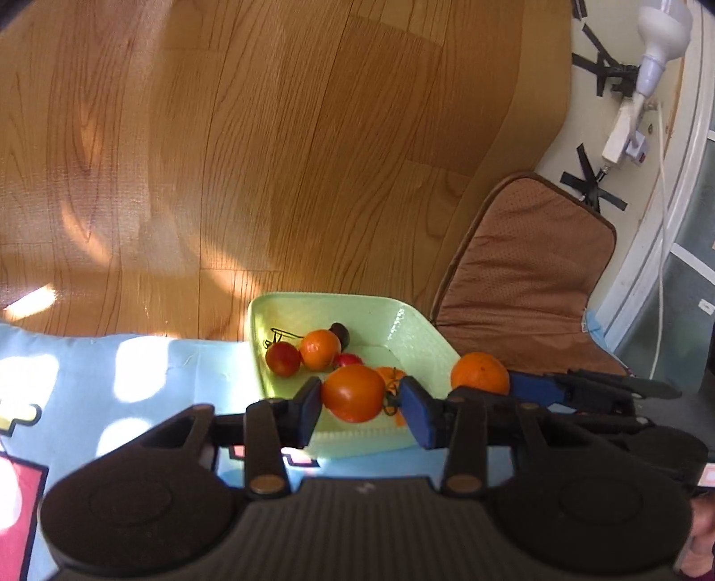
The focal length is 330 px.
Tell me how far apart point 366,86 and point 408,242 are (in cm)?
18.2

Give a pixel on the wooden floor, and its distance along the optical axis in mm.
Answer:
(267,133), 245 mm

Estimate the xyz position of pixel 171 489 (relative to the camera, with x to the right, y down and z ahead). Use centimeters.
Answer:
(-3.8, 3.6, 5.1)

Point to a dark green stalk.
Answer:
(391, 403)

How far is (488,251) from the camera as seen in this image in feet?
1.278

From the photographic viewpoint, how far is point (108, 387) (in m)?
0.205

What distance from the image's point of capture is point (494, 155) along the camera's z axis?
0.317 metres

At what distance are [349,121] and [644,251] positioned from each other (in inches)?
26.02

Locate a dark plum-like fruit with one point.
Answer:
(340, 333)

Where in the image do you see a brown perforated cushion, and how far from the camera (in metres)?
(527,272), 0.435 metres

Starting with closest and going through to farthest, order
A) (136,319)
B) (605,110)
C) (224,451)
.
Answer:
(224,451), (136,319), (605,110)

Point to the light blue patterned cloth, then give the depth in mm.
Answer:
[148, 371], 235 mm

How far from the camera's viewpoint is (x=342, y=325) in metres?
0.329

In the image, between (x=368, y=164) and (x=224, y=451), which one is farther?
(x=368, y=164)

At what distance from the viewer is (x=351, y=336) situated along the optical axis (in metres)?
0.350

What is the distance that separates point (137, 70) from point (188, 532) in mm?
314

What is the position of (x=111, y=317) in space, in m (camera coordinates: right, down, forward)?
(-0.257, 0.010, 0.267)

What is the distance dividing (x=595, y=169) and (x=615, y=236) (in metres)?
0.168

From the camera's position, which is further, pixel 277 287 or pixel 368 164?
pixel 277 287

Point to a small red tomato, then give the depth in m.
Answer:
(282, 359), 0.273 m

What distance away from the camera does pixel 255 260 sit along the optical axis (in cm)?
32.7

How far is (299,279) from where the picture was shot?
357mm

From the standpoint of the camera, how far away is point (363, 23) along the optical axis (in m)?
0.202
